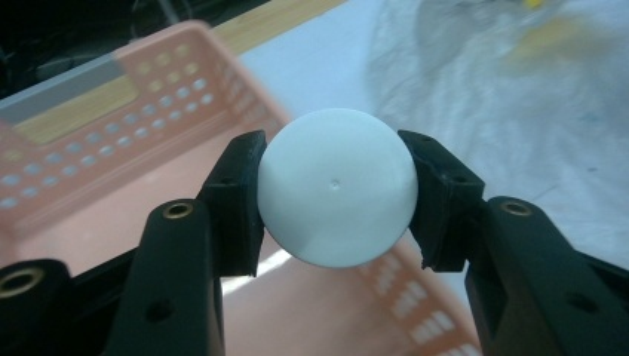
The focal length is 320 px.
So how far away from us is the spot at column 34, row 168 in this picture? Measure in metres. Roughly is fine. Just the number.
0.23
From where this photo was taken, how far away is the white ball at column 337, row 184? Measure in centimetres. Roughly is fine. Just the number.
8
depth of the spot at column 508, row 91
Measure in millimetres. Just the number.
278
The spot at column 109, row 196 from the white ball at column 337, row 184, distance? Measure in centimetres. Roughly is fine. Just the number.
25
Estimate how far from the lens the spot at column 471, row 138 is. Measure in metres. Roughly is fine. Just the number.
0.26
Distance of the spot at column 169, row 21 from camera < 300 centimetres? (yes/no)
Yes
